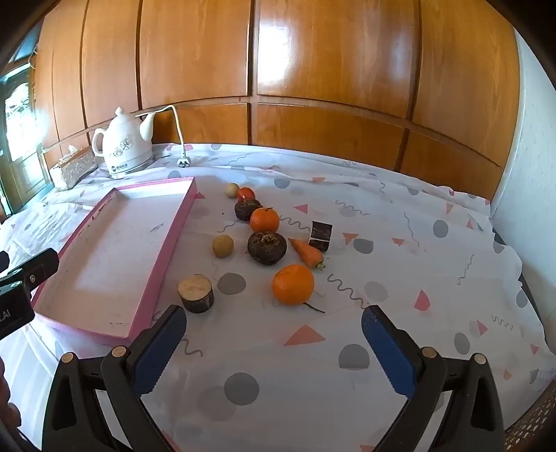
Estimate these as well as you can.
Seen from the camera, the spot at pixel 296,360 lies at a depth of 6.3 inches.
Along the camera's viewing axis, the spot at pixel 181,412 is 4.6 inches out.
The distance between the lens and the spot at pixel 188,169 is 15.5 inches.
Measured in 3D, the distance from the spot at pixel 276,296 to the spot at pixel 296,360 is 2.5 inches.
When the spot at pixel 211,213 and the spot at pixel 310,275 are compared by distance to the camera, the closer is the spot at pixel 310,275.
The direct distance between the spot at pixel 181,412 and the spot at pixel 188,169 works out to 16.0 inches.
